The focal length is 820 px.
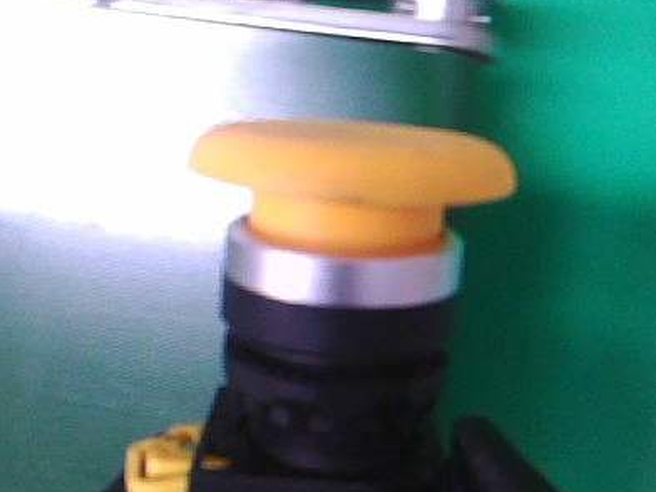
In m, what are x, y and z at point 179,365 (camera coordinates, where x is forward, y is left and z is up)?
(0.178, 0.032, -0.026)

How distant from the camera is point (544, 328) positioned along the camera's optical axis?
24.1cm

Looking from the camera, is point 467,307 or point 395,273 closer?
point 395,273

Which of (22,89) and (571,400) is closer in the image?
(22,89)

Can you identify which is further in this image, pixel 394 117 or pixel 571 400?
pixel 571 400

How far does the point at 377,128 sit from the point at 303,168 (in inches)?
0.89

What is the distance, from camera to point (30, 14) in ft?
0.590

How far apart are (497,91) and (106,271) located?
0.125m

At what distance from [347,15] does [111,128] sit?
0.056 m

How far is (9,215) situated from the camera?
18.0 cm

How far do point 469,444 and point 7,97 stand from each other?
0.128 metres

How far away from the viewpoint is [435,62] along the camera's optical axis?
0.175 meters

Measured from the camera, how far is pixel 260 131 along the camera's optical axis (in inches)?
3.69

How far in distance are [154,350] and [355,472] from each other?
93 millimetres

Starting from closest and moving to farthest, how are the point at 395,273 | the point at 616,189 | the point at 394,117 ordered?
the point at 395,273, the point at 394,117, the point at 616,189

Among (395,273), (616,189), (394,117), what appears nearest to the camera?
(395,273)

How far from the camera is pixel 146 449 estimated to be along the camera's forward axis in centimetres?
10.2

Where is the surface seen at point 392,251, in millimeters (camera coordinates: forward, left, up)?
(91, -7, -1)

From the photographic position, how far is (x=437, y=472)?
0.097 m

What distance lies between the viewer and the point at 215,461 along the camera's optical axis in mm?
98

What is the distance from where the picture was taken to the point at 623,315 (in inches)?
9.43

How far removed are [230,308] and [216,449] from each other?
0.019 m

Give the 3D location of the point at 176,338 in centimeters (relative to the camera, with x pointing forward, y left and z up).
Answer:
(17.8, 3.3, -2.0)
